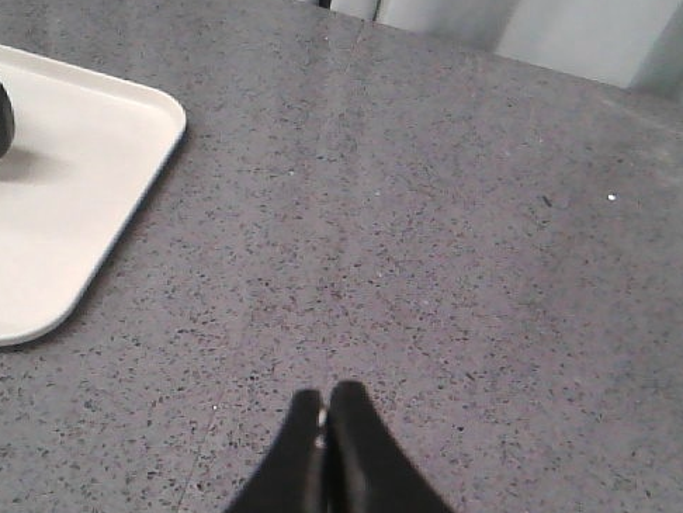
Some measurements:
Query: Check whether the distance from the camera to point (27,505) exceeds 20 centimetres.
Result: Yes
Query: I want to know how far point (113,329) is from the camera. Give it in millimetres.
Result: 350
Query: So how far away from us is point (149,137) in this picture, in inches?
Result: 17.8
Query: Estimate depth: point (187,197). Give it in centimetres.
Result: 42.6
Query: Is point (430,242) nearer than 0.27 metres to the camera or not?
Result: No
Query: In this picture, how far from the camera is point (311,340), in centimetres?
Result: 37.0
